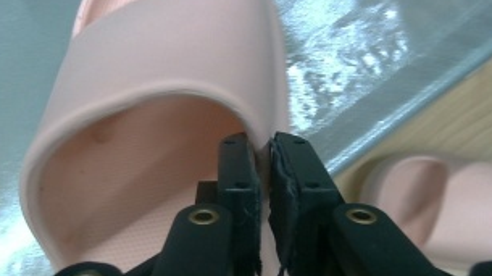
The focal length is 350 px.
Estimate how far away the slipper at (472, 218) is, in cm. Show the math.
Real span: about 9.5 cm
Edges: (464, 270), (483, 161)
Apparent span = sqrt((483 - 464)^2 + (270 - 161)^2) = 111 px
Depth = focal length * real span / apparent span = 350 * 9.5 / 111 = 30.0 cm
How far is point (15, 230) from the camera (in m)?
0.342
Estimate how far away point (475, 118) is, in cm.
36.1
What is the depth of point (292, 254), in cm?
8.8
